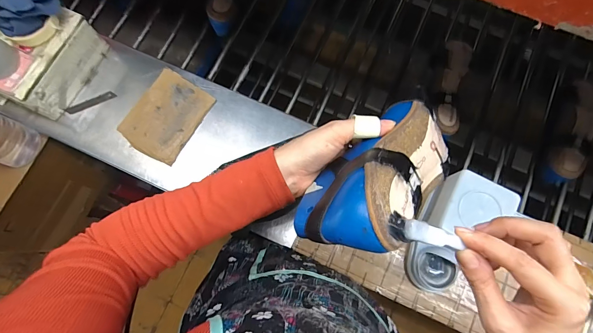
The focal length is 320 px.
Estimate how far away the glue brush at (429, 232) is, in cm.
22.4
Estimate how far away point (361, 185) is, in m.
0.24
